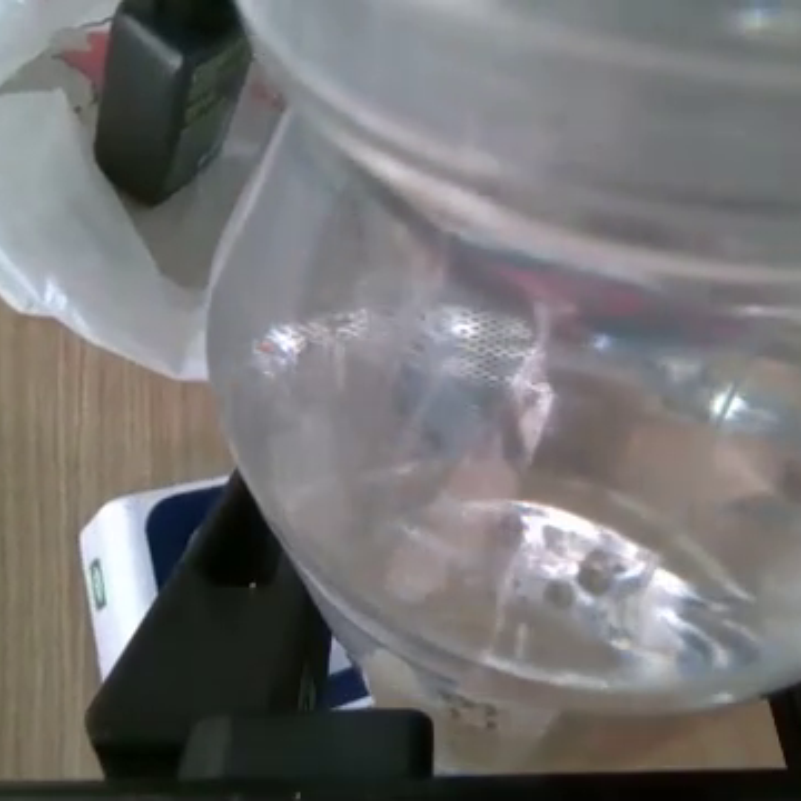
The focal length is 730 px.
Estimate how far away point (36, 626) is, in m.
0.29
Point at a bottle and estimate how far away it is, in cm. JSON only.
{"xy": [176, 63], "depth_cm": 29.3}
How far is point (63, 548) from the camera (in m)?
0.30
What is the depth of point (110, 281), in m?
0.31
